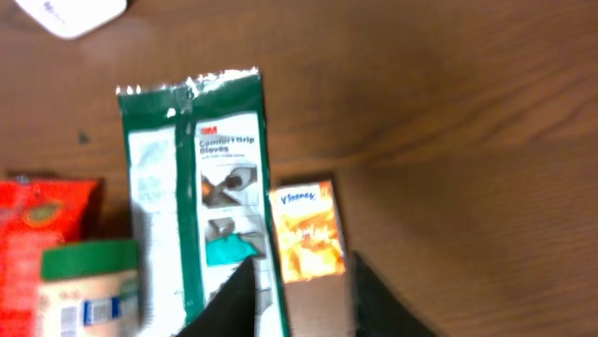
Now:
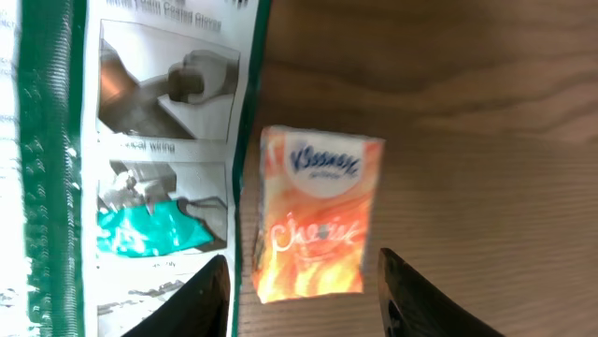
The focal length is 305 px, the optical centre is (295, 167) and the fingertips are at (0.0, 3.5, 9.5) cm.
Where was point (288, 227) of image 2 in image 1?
[286, 234]
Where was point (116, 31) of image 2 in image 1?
[205, 169]
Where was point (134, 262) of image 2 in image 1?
[222, 268]
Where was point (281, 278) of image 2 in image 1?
[291, 265]
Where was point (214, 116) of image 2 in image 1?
[249, 192]
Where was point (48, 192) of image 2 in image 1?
[188, 240]
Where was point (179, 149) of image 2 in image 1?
[235, 210]
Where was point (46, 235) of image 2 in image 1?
[188, 260]
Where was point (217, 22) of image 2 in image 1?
[242, 155]
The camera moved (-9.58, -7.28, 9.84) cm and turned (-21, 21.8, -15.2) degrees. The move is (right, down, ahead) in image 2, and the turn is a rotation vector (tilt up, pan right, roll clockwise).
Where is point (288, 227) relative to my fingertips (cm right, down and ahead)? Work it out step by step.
Match in image 1: (286, 234)
Lens distortion: small
With the camera's turn undone = (286, 234) rotated by (21, -21.8, 15.2) degrees = (159, 100)
Parallax in x = 159 - 288 = -129 px
Pixels from centre = 159 - 295 = -136 px
Depth = (focal length * move right - pixels from centre * move ahead) / parallax = (305 * (-9.58) - (-136) * 9.84) / (-129) = (-2921.9 - (-1338.24)) / (-129) = -1583.66 / (-129) = 12.3 cm
Right of the camera = (x - centre x) * depth / focal length = (288 - 295) * 12.3 / 305 = -0.3 cm
Down from the camera = (y - centre y) * depth / focal length = (227 - 167) * 12.3 / 305 = 2.4 cm
Offset = (right, down, depth) - fingertips = (-0.3, 2.4, 12.3) - (0.0, 3.5, 9.5) = (-0.3, -1.1, 2.8) cm
Between the fingers? no
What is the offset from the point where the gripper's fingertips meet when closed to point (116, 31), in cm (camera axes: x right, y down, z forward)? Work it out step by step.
Match in image 1: (205, 169)
Lens distortion: small
With the camera's turn undone = (205, 169) rotated by (21, -21.8, 15.2) degrees = (59, -14)
Parallax in x = 59 - 116 = -57 px
Pixels from centre = 59 - 295 = -236 px
Depth = (focal length * move right - pixels from centre * move ahead) / parallax = (305 * (-9.58) - (-236) * 9.84) / (-57) = (-2921.9 - (-2322.24)) / (-57) = -599.66 / (-57) = 10.5 cm
Right of the camera = (x - centre x) * depth / focal length = (116 - 295) * 10.5 / 305 = -6.2 cm
Down from the camera = (y - centre y) * depth / focal length = (31 - 167) * 10.5 / 305 = -4.7 cm
Offset = (right, down, depth) - fingertips = (-6.2, -4.7, 10.5) - (0.0, 3.5, 9.5) = (-6.2, -8.2, 1.0) cm
Between the fingers? no
